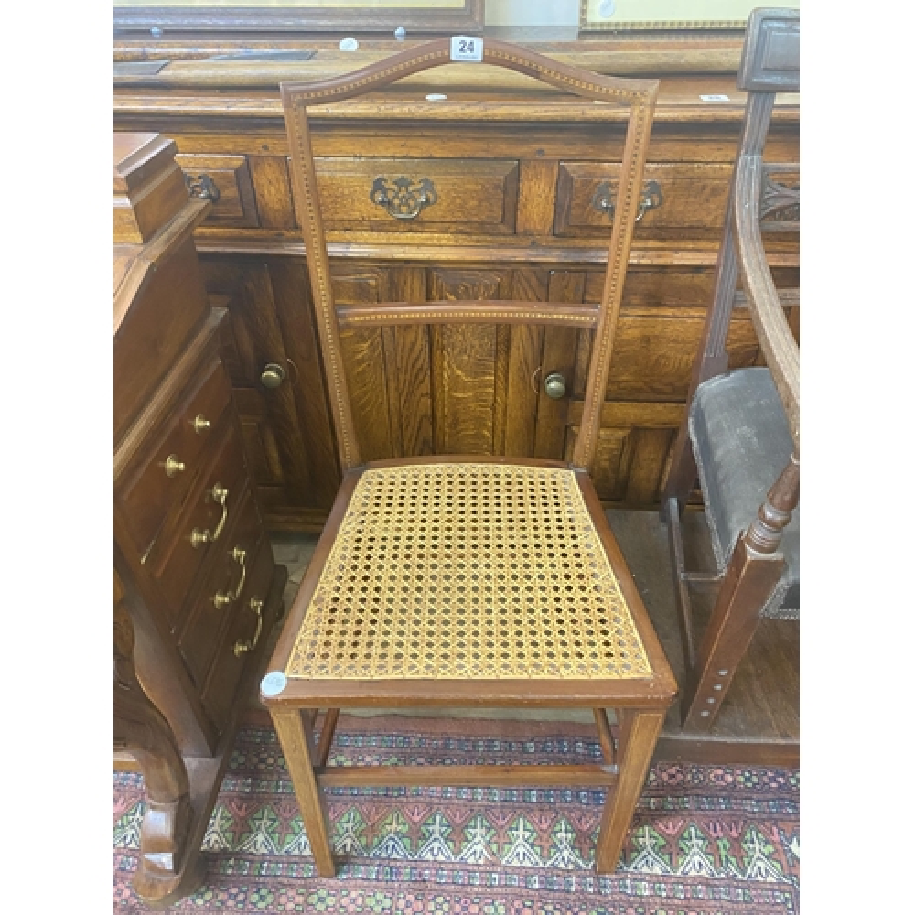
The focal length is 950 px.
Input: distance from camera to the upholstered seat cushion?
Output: 44.4 inches
